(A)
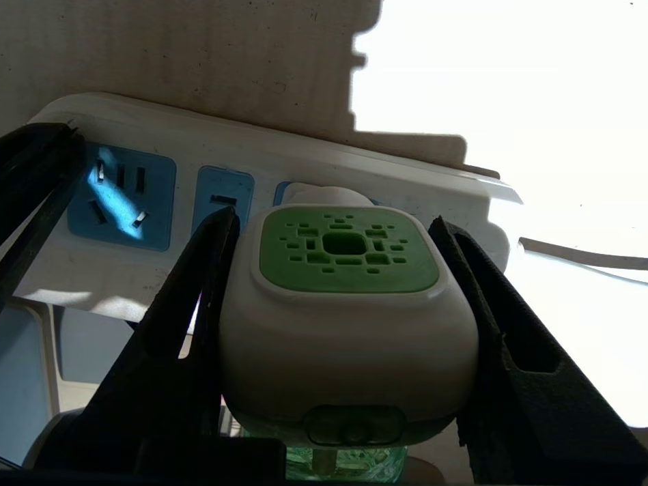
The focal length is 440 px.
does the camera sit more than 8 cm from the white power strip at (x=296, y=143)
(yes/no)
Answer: Yes
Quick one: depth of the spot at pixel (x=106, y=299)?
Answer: 19.4 cm
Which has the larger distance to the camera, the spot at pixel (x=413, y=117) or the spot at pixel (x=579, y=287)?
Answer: The spot at pixel (x=579, y=287)
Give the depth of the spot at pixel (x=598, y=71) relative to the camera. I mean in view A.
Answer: 15.2 cm
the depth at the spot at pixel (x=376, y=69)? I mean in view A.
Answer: 15.7 cm
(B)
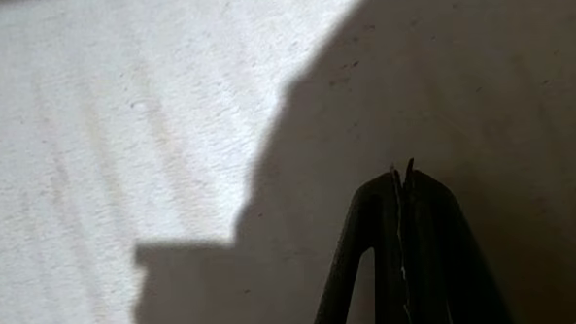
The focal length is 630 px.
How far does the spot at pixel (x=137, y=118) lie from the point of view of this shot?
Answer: 14.4 cm
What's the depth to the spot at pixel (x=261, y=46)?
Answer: 14.3 cm
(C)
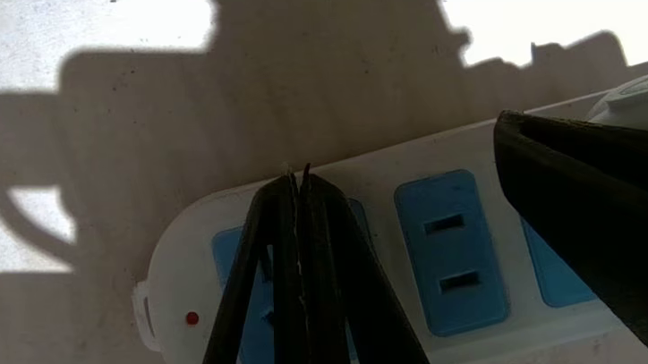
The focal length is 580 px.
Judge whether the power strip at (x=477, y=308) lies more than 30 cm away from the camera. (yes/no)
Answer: No
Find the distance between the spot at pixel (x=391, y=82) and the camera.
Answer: 17.1 cm
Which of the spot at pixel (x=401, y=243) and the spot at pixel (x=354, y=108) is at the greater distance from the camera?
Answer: The spot at pixel (x=354, y=108)
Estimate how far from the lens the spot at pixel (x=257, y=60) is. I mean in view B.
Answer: 14.3 cm
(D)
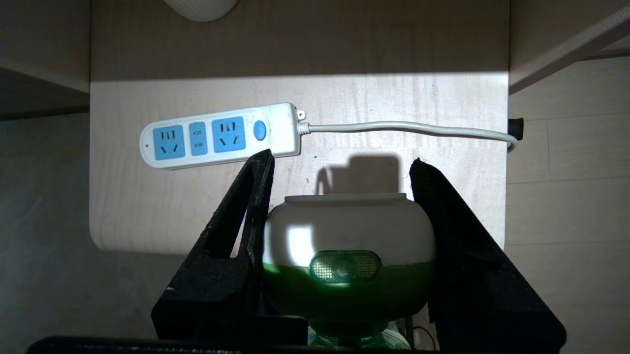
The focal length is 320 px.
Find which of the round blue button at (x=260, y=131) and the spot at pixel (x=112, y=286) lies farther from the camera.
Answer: The spot at pixel (x=112, y=286)
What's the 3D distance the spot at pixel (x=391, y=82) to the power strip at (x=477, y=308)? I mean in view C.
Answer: 6.6 cm
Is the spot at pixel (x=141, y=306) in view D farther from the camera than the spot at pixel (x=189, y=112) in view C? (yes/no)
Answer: Yes
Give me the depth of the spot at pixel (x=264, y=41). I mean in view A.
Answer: 15.3 cm
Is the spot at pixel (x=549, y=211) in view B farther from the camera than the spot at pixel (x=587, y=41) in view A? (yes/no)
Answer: No
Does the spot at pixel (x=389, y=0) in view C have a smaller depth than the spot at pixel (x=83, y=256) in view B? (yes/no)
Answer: No
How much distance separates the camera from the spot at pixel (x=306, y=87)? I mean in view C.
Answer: 16.6 cm
